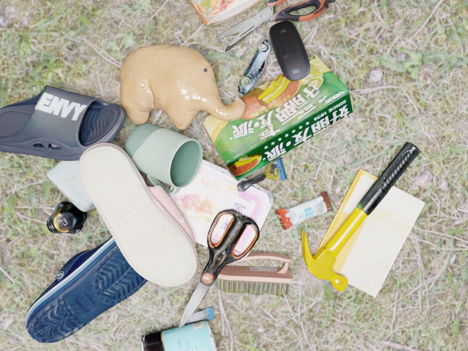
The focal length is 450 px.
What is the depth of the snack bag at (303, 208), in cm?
83.1
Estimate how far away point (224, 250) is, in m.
0.76
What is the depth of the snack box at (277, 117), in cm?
77.3
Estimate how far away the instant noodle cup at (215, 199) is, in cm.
80.5
